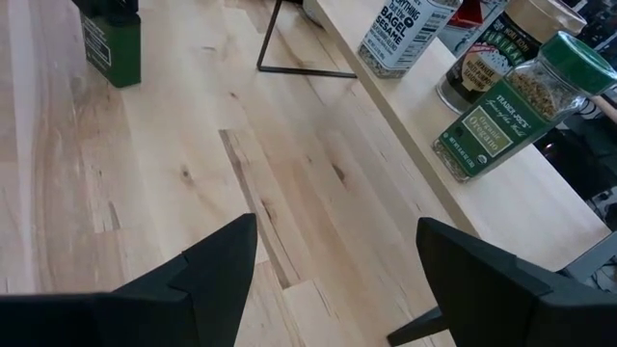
Does the green-lidded spice jar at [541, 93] have to shift right or left so it's in the horizontal middle of the photo?
[a] left
[b] right
[a]

Hey, the gripper's getting a bit close to the round green lid — which way should it scoot sideways to back off?
[a] left
[b] right
[a]

